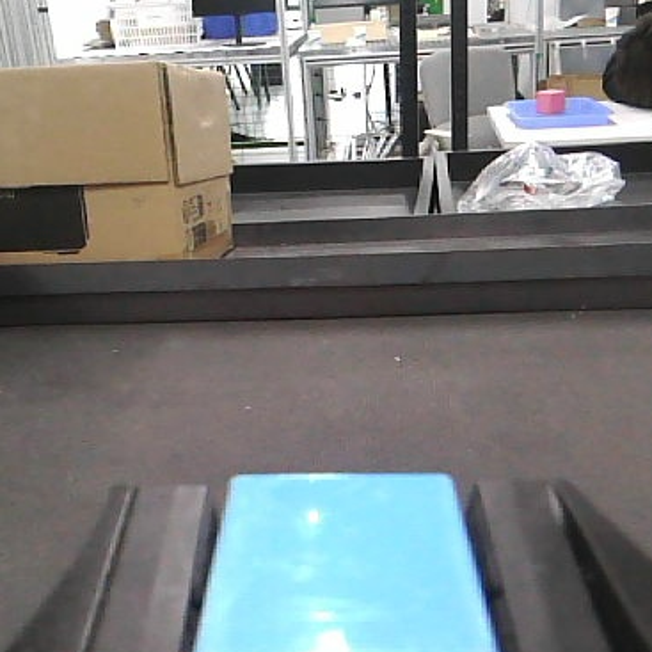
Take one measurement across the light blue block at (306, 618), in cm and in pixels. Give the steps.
Real size: about 2.8 cm
Edges: (199, 618), (491, 618)
Apparent size = 491 - 199 = 292 px
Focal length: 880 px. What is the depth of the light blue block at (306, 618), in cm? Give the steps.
Distance = focal length * real size / apparent size = 880 * 2.8 / 292 = 8.4 cm
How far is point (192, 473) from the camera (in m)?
0.699
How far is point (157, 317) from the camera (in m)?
1.004
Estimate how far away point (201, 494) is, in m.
0.106
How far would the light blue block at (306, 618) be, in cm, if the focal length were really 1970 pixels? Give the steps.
Distance = focal length * real size / apparent size = 1970 * 2.8 / 292 = 18.9 cm
